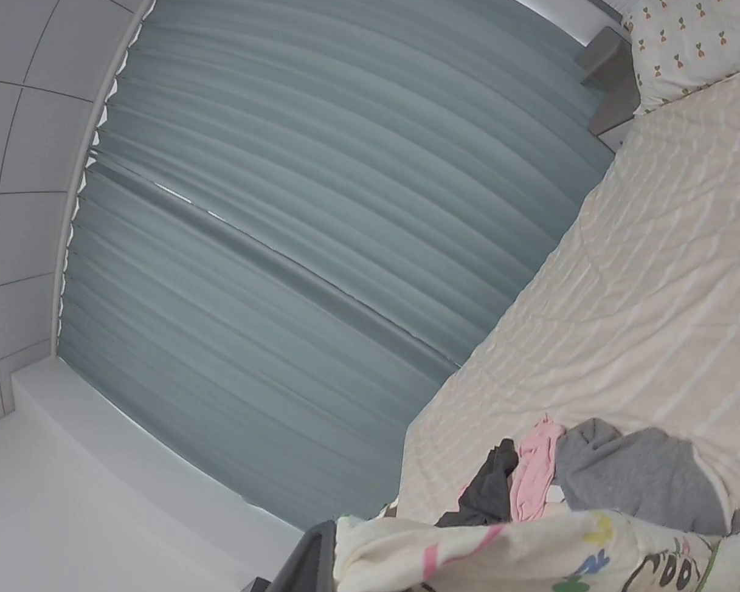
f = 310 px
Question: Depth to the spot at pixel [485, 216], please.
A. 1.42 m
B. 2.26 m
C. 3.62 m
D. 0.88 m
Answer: A.

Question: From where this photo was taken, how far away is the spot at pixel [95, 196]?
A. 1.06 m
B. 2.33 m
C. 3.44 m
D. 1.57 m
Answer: D.

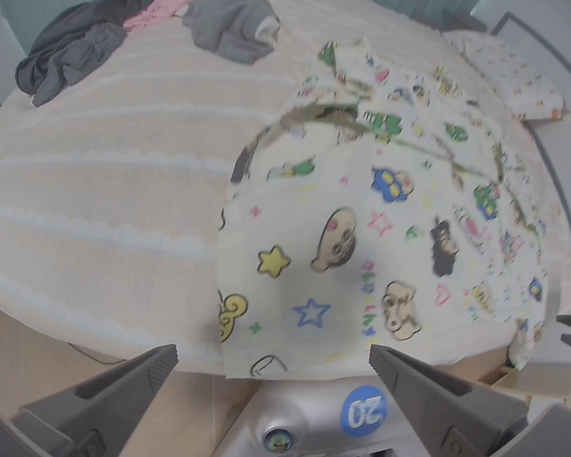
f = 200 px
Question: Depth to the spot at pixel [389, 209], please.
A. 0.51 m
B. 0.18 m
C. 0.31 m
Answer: B.

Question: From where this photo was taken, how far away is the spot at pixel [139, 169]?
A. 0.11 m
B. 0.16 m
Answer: B.

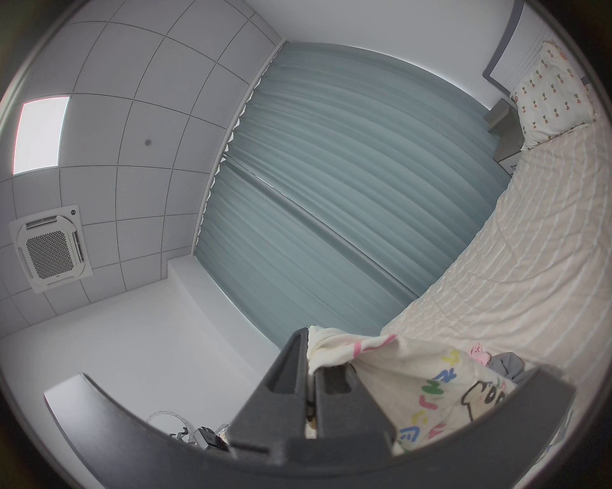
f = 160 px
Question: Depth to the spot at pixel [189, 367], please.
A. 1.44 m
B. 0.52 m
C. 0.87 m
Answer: A.

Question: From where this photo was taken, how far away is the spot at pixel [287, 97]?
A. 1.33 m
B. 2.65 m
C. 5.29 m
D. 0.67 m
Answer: A.

